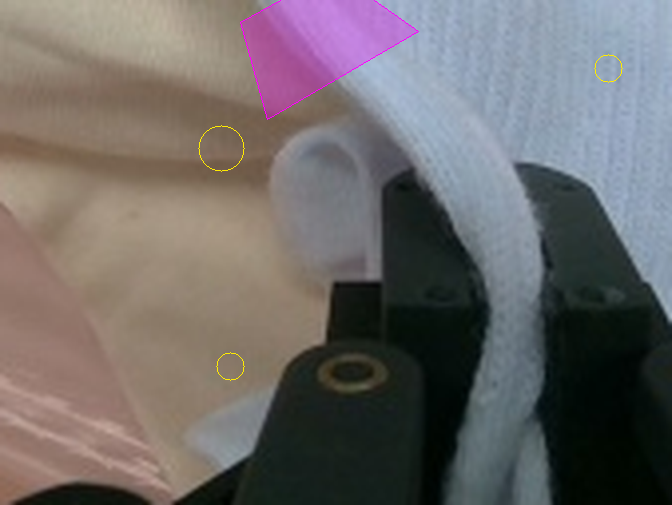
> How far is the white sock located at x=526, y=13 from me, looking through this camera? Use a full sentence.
From the viewpoint of this photo, the white sock located at x=526, y=13 is 10.0 cm away.
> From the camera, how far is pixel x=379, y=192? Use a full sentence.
From the viewpoint of this photo, pixel x=379, y=192 is 9.6 cm away.
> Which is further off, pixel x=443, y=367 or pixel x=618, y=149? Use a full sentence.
Of pixel x=443, y=367 and pixel x=618, y=149, the more remote from the camera is pixel x=618, y=149.
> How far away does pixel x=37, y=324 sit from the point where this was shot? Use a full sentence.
The range from the camera to pixel x=37, y=324 is 15.3 cm.
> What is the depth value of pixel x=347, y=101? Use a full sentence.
The photo places pixel x=347, y=101 at a depth of 8.8 cm.
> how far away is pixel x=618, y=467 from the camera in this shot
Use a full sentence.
Pixel x=618, y=467 sits 7.9 cm from the camera.
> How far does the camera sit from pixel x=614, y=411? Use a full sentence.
The camera depth at pixel x=614, y=411 is 7.8 cm.
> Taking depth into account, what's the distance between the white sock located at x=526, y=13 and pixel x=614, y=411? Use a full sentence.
Pixel x=614, y=411 lies at a distance from the white sock located at x=526, y=13 of about 4.9 cm.
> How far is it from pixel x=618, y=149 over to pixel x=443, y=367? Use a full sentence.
Between pixel x=618, y=149 and pixel x=443, y=367, the distance is 4.0 cm.
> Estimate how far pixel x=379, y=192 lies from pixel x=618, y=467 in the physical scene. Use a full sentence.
Measured in 3D, the distance from pixel x=618, y=467 to pixel x=379, y=192 is 3.8 cm.
